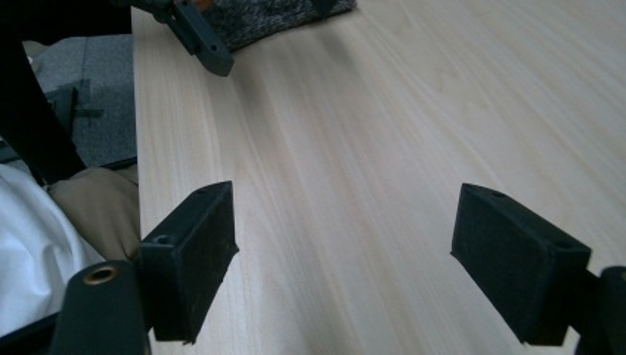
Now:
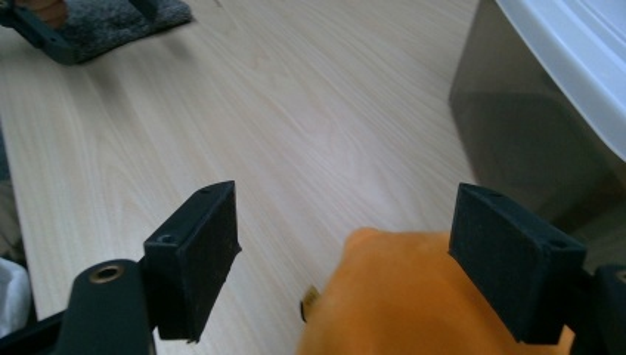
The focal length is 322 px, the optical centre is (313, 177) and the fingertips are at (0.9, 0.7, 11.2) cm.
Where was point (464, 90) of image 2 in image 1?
out of view
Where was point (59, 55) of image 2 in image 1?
[216, 68]
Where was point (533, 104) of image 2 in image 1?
out of view
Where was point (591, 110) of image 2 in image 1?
out of view
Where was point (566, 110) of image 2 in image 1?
out of view
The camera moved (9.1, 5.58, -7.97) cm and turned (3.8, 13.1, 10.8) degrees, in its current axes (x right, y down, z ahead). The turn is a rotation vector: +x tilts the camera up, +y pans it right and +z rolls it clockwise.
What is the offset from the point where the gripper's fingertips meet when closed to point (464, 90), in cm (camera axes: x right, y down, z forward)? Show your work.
Match in image 1: out of view, so can't triangulate
Estimated depth ≈ 29.0 cm
Right of the camera = (x − centre x) × depth / focal length = (464 − 313) × 29.0 / 322 = 13.6 cm
Down from the camera = (y − centre y) × depth / focal length = (90 − 177) × 29.0 / 322 = -7.8 cm
Offset = (right, down, depth) − fingertips = (13.6, -7.8, 29.0) − (0.9, 0.7, 11.2) = (12.7, -8.5, 17.8) cm
Would the fingertips close on that exact spot? no
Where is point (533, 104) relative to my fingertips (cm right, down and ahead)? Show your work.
Match in image 1: out of view, so can't triangulate
Estimated depth ≈ 19.8 cm
Right of the camera ≈ 13.7 cm
Down from the camera ≈ -4.5 cm
Offset = (right, down, depth) − fingertips = (13.7, -4.5, 19.8) − (0.9, 0.7, 11.2) = (12.8, -5.2, 8.6) cm
Would the fingertips close on that exact spot? no
